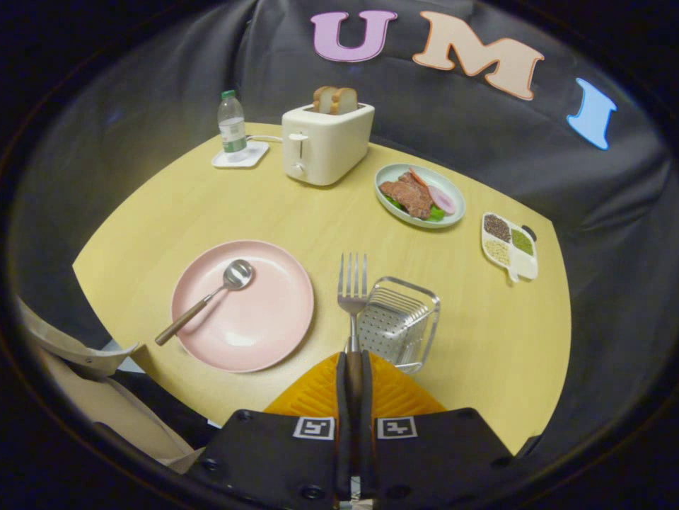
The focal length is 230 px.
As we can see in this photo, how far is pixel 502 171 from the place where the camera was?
0.525 meters

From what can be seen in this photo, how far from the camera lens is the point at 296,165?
0.414 metres

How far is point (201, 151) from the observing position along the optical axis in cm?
55.3

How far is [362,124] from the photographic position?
399 millimetres

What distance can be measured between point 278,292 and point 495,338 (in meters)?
0.349

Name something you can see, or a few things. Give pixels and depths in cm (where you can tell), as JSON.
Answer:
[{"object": "wire holder", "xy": [399, 322]}, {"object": "plate", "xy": [254, 333], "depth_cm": 27.9}]

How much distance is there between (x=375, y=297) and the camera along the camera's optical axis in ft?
0.923

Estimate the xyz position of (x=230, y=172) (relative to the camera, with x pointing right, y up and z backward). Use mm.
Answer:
(-267, 230, -487)

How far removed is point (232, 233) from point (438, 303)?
350 millimetres

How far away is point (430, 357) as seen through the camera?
273mm

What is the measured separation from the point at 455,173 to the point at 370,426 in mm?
667

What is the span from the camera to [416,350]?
0.815 ft

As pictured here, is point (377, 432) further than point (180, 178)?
No

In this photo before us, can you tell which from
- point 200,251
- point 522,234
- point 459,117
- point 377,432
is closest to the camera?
point 377,432

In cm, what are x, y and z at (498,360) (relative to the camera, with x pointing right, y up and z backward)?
(24.7, -19.0, -26.4)

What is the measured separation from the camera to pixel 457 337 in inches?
11.45

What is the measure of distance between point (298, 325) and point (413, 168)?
1.484 feet

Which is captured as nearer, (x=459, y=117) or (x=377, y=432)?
(x=377, y=432)
